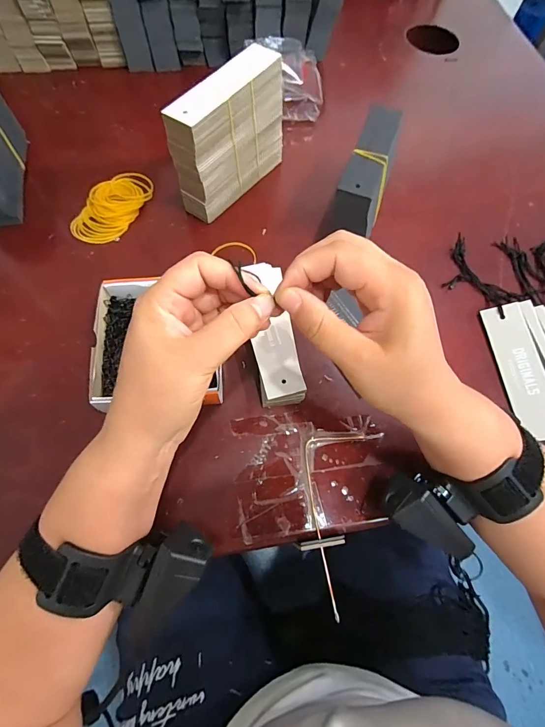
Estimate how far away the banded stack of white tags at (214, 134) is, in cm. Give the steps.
Opposite edges: (256, 44), (206, 223)
Real span ≈ 18.4 cm
Apparent span = √((256 - 206)² + (223 - 44)²) = 186 px
Focal length ≈ 360 px
Distance from the camera = focal length × real span / apparent span = 360 × 18.4 / 186 = 35.6 cm
